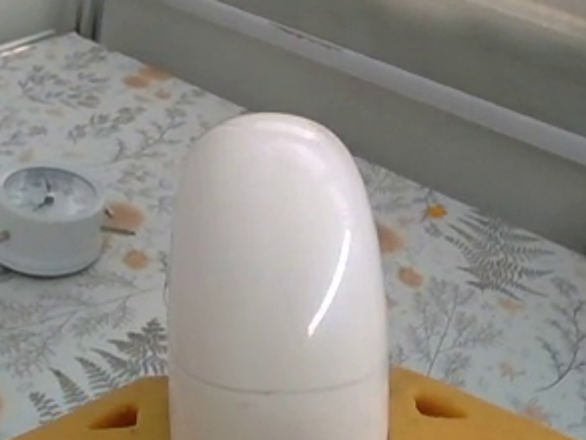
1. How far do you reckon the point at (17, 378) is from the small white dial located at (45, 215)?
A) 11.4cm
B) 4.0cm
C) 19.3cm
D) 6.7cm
A
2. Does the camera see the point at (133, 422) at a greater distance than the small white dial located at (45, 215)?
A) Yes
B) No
B
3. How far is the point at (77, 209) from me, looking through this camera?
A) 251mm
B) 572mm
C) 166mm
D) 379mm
B
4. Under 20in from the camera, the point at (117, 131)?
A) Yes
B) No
B
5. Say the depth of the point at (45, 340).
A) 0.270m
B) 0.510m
B
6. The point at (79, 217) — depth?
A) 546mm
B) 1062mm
A
